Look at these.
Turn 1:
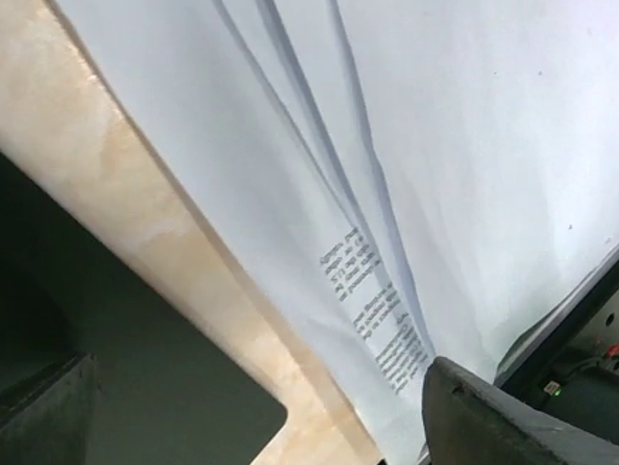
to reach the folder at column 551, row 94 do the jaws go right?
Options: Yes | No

Yes

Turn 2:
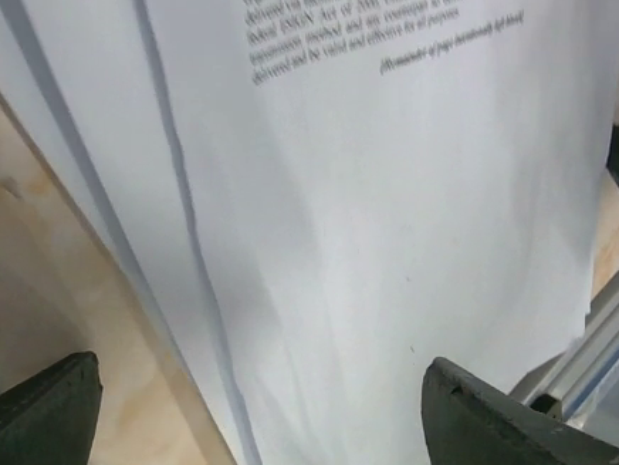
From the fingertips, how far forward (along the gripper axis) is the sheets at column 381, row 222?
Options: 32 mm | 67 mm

67 mm

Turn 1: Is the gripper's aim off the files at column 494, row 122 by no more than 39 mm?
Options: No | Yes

No

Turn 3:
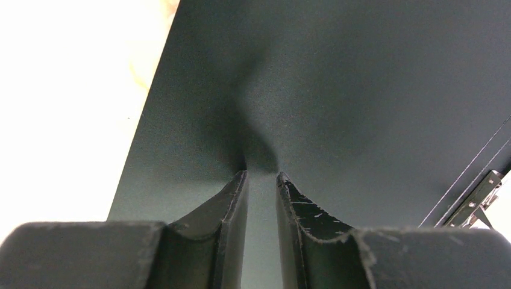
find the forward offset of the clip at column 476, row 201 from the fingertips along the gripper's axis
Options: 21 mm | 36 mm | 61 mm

21 mm

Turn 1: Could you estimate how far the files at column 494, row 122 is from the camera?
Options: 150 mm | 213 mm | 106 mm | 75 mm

213 mm

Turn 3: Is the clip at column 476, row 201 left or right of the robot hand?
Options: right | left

right

